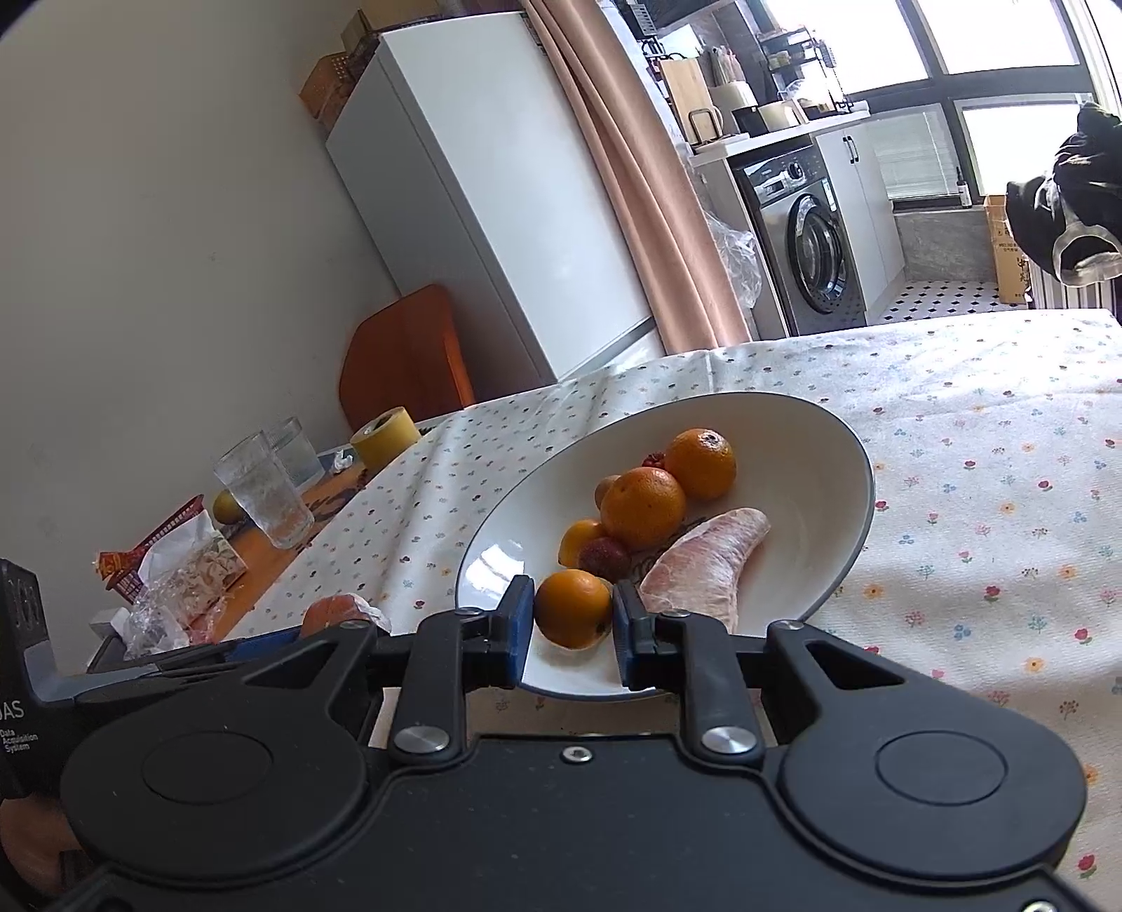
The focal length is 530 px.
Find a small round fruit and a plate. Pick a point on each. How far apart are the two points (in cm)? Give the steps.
Small round fruit: at (699, 457), depth: about 25.7 cm
Plate: at (804, 470), depth: about 23.6 cm
Difference across the image: about 4.9 cm
Depth difference = 25.7 - 23.6 = 2.1 cm
Total distance = sqrt(difference across the image^2 + depth difference^2) = sqrt(4.9^2 + 2.1^2) = 5.3 cm
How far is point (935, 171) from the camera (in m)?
1.77
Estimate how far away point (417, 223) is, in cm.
106.3
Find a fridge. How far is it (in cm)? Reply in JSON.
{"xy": [457, 150], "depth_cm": 86.1}
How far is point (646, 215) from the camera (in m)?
1.10
